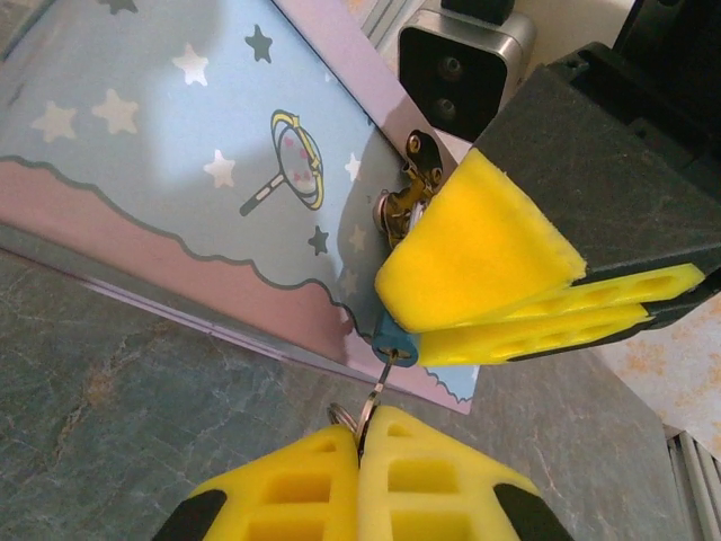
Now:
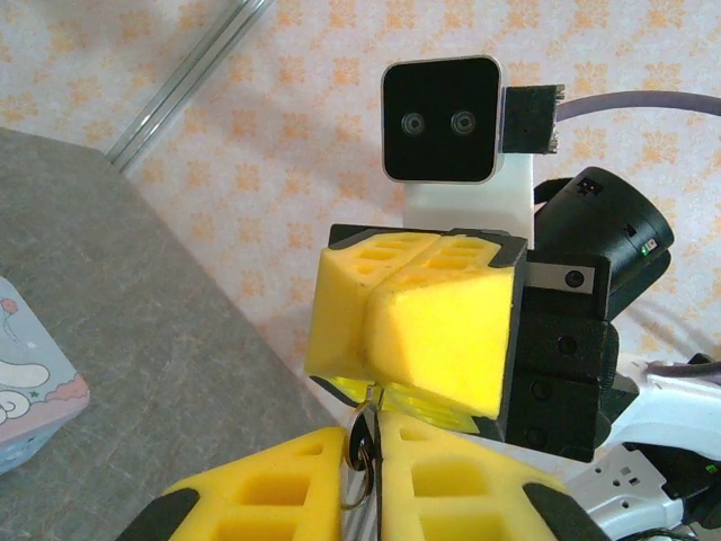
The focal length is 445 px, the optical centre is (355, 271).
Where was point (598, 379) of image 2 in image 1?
moved
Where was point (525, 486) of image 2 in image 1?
on the gripper
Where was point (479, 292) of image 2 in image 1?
moved
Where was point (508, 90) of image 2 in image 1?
moved
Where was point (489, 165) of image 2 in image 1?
moved
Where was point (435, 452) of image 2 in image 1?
on the gripper
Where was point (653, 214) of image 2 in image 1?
moved
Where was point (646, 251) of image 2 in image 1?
moved
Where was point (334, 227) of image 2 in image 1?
moved
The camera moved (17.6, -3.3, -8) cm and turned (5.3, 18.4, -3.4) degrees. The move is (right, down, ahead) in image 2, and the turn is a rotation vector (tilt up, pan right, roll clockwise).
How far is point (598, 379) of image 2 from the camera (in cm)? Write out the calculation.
Match in image 1: it moved, so can't triangulate
Depth by eye ≈ 13.9 cm
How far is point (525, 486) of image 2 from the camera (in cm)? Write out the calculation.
Match in image 1: it moves with the camera, so can't triangulate
Depth by eye ≈ 6.2 cm
